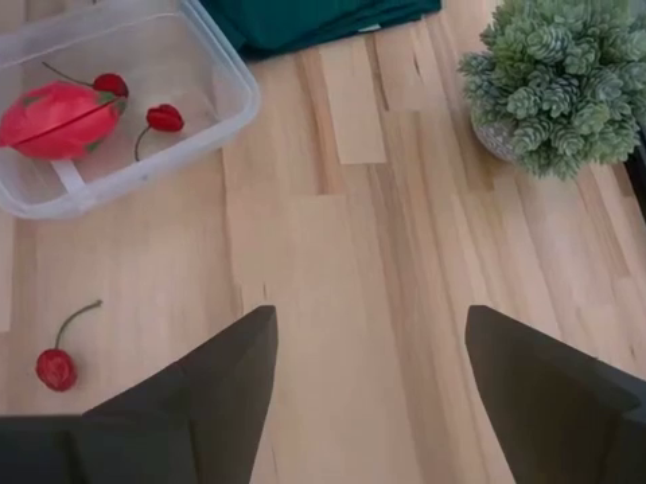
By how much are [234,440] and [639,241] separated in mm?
454

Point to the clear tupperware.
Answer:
(160, 167)

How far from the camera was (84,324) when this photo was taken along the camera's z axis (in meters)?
0.29

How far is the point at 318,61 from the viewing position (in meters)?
0.39

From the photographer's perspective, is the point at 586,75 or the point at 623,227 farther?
the point at 623,227

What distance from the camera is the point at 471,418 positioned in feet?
1.05

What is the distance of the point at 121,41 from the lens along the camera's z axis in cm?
35.3

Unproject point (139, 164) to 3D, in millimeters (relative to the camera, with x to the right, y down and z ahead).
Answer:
(-113, -48, 273)

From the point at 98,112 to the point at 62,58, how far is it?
0.10m

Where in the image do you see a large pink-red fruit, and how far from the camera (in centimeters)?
(55, 120), 26.7 centimeters

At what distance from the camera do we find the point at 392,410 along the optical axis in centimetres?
30.8

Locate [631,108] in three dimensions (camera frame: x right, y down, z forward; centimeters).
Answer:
(21.7, -9.4, 29.8)

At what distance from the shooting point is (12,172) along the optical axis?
306 millimetres

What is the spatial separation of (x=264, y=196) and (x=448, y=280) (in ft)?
0.53

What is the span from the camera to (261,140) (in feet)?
1.15

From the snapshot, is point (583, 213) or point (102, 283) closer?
point (102, 283)

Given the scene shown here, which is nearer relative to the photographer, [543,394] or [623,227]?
[543,394]

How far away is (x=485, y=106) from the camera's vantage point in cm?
33.2

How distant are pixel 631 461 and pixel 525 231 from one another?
0.35 m
